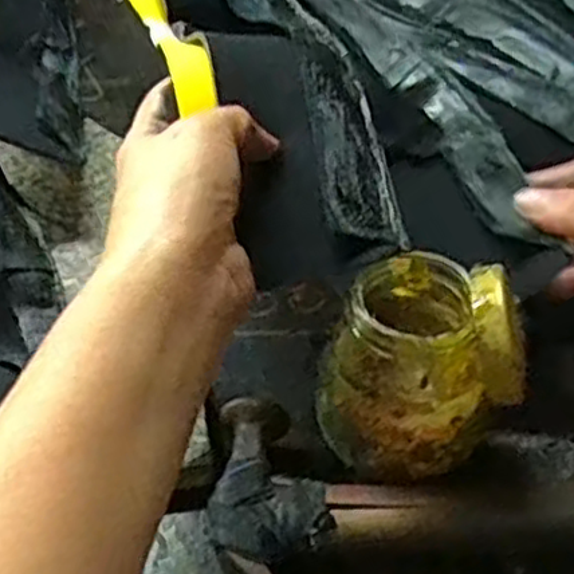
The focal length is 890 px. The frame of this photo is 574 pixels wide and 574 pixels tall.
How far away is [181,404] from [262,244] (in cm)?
9.8

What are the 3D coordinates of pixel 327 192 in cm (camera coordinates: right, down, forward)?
(1.7, -3.8, 36.1)

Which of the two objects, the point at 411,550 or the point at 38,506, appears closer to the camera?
the point at 38,506

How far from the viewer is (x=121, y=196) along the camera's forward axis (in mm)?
319

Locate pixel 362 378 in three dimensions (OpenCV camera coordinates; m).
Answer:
(0.029, 0.036, 0.346)

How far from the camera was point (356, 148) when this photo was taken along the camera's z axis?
37.5cm

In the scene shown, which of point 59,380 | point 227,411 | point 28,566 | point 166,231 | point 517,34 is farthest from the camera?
point 517,34

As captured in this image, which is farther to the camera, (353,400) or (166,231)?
(353,400)

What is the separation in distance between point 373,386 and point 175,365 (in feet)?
0.286

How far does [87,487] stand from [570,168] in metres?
0.280

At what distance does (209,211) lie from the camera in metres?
0.312

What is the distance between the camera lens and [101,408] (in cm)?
26.8

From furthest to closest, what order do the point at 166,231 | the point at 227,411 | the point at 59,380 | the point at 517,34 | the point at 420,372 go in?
the point at 517,34, the point at 227,411, the point at 420,372, the point at 166,231, the point at 59,380

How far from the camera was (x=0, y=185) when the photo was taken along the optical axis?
17.26 inches

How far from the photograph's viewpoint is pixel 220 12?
0.426m

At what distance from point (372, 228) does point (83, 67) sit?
332 mm

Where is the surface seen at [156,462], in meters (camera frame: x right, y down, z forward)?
(-0.042, 0.057, 0.285)

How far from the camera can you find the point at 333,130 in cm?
37.5

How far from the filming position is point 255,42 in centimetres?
39.6

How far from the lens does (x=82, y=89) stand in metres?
0.591

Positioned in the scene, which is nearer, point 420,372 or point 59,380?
point 59,380

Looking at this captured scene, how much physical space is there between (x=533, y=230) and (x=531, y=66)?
187 mm

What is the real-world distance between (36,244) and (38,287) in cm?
2.4
